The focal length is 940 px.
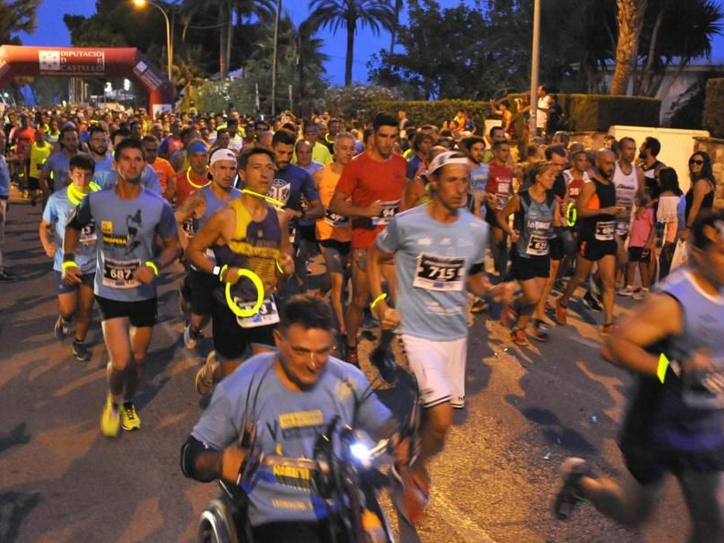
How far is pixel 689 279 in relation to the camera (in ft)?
12.6

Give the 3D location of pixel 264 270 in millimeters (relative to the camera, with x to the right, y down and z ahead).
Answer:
(-621, -9, 6047)

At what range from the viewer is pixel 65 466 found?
5976 millimetres

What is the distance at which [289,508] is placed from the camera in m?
3.30

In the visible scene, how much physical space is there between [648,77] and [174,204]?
26920 millimetres

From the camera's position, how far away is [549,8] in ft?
138

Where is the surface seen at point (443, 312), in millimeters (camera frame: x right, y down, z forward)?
(460, 227, 5238)

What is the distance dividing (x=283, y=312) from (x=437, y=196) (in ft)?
6.58

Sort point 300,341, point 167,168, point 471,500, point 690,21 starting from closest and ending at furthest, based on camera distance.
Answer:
1. point 300,341
2. point 471,500
3. point 167,168
4. point 690,21

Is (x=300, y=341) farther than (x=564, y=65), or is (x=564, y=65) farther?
(x=564, y=65)

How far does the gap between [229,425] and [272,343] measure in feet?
8.22

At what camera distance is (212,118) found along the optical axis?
29503 mm

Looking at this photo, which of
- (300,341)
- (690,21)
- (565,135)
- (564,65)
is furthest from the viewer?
(564,65)

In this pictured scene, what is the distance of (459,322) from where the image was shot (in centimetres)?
529

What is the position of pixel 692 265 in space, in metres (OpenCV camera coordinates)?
(1.41, -0.02, 3.93)

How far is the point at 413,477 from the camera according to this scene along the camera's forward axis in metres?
4.40

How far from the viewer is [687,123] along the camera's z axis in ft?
95.3

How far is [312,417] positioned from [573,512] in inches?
80.9

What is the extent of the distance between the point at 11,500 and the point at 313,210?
13.8ft

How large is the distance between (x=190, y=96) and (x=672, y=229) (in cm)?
4504

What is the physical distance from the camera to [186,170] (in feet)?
34.9

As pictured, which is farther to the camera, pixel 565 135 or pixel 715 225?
pixel 565 135

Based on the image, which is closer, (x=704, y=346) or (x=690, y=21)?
(x=704, y=346)
